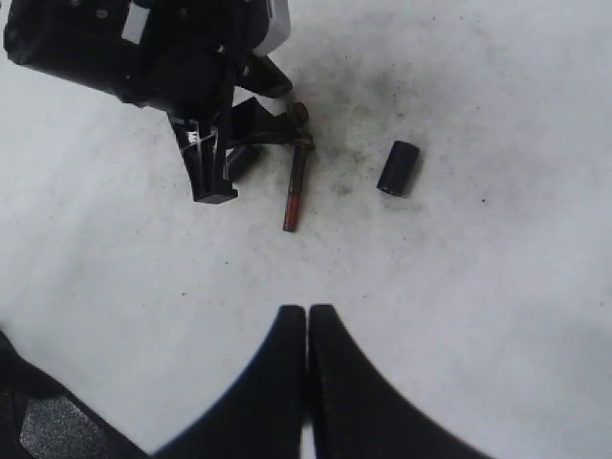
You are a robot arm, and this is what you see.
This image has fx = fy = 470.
From the lens, the point at (327,73) is about 362 mm away.
In this image, the depth of the point at (367,36) is roughly 352 mm.
Seen from the camera, the point at (93,94) lies further off than the point at (553,283) by about 224 mm.
In this photo, of the point at (147,443) and the point at (19,47), the more distant one is the point at (147,443).
